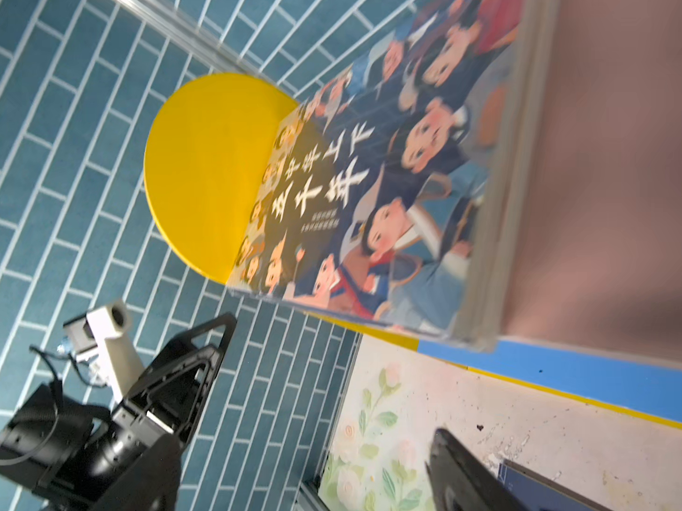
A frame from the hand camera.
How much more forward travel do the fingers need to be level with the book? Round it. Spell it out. eight centimetres
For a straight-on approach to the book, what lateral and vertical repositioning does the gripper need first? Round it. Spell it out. four centimetres right; three centimetres up
